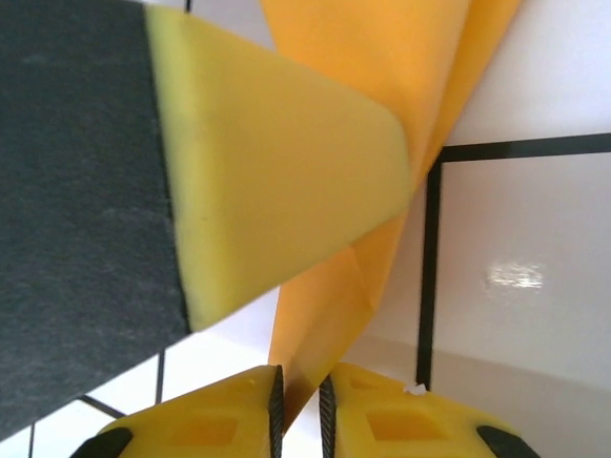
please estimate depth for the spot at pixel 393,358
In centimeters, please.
It's 10.6 centimeters away.
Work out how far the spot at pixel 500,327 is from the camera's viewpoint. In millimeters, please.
93 millimeters or so.
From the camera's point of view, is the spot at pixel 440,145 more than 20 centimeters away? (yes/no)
No
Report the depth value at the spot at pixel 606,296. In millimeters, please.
It's about 83 millimeters away.
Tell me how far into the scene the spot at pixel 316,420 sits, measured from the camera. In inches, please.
The spot at pixel 316,420 sits about 4.6 inches away.
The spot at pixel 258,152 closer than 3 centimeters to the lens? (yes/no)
No
